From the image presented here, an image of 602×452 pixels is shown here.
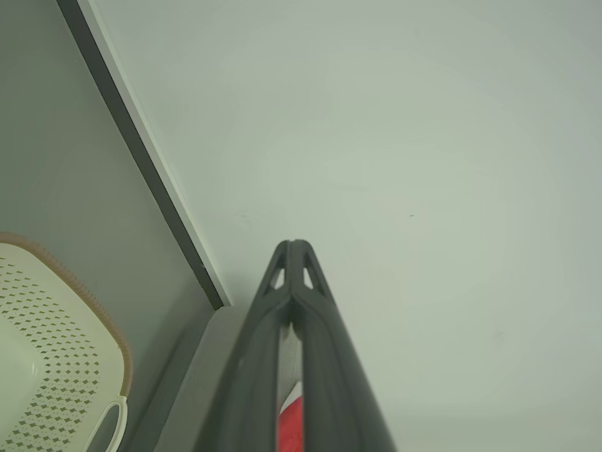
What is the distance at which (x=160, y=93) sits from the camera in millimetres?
578

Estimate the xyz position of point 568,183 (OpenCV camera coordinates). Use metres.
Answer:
(0.509, -0.081, 0.580)

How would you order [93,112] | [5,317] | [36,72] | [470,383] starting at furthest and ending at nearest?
1. [470,383]
2. [93,112]
3. [36,72]
4. [5,317]

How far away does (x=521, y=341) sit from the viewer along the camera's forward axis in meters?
0.758

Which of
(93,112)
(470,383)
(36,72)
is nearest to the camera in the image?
(36,72)

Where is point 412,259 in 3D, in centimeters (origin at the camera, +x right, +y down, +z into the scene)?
(27.3, 8.1, 74.5)

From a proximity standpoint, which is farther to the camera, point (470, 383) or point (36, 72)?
point (470, 383)

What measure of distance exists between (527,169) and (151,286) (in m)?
0.839

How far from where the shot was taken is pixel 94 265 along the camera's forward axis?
549mm

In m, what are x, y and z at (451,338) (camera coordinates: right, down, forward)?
(0.394, 0.292, 0.787)

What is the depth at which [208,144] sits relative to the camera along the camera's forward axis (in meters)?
0.626

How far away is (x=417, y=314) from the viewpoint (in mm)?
786

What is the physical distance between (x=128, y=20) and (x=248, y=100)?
0.241m

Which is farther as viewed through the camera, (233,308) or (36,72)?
(233,308)

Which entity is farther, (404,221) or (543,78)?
(404,221)

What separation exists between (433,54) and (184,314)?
2.625 feet

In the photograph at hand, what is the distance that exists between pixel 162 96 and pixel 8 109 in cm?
24.3

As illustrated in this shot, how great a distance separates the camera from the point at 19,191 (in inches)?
17.05

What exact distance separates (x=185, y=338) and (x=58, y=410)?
0.375 metres

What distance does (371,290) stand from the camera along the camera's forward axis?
791 mm

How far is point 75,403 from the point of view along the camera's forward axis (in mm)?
407

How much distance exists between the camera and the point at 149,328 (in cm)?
66.8

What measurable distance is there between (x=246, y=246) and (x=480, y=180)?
0.535m
